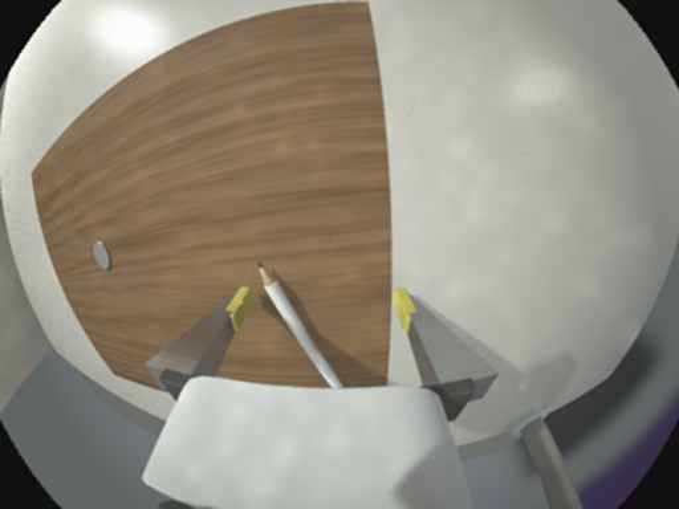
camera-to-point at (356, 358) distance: 16.2 cm
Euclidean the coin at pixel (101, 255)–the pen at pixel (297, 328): 18.1 cm
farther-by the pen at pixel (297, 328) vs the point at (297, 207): 2.1 cm
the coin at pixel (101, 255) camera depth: 12.5 cm
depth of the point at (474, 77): 8.8 cm
